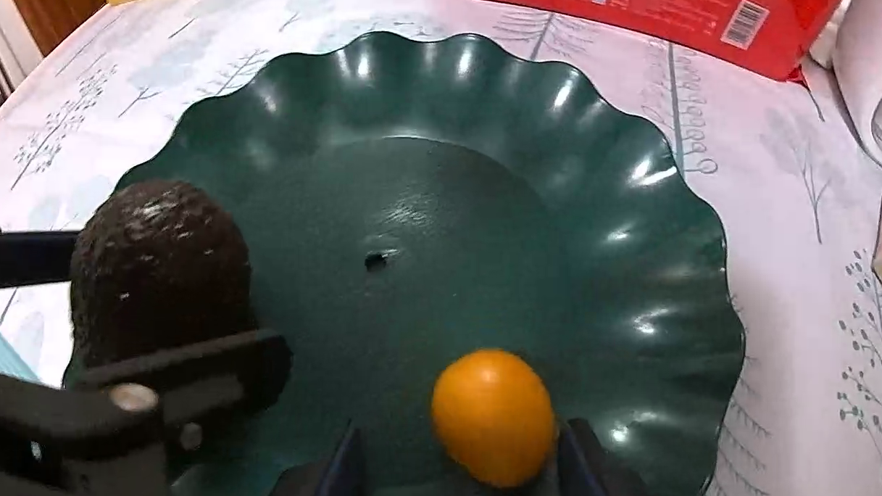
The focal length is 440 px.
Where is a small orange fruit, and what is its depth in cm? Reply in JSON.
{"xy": [495, 423], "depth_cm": 10.6}
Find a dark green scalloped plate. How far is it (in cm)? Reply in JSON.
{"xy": [427, 204], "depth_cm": 16.3}
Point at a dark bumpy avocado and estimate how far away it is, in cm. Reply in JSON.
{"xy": [161, 269], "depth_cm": 9.6}
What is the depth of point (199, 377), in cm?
7.3
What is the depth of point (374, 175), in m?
0.169
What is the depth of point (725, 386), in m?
0.116
